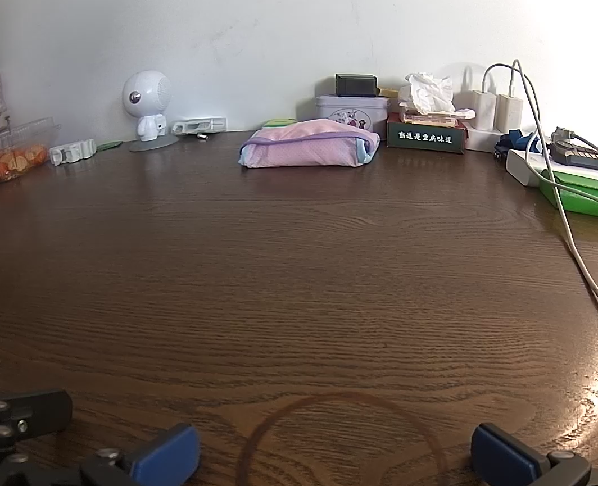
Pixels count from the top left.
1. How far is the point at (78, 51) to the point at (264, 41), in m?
They're about 0.388m apart.
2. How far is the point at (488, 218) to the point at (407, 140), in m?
They're about 0.231m apart.
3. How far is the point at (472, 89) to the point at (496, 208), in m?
They're about 0.312m apart.
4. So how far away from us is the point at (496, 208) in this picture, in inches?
Roughly 13.7in.
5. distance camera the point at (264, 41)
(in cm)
That's 62.0cm.
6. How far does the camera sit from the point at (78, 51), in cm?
Approximately 68.6cm.
